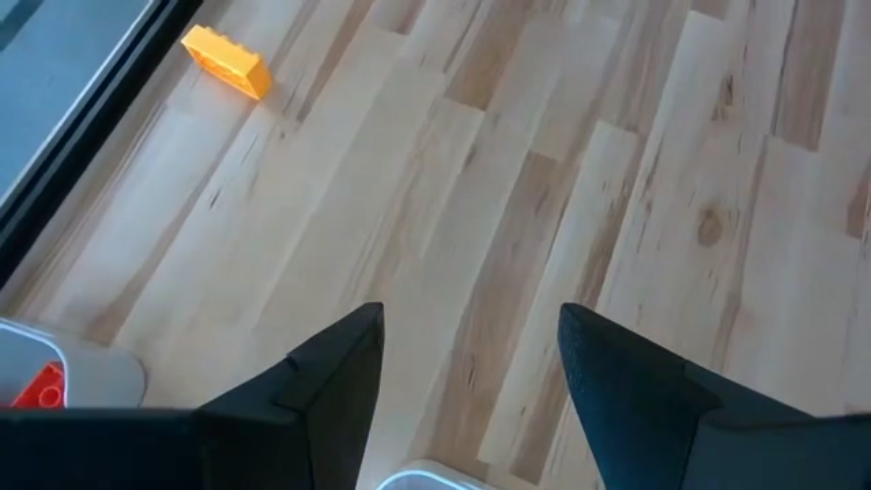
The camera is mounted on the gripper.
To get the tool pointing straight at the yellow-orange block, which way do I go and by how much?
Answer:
16.7 cm to the left, 7.3 cm up
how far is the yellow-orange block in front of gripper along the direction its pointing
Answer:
27.1 cm
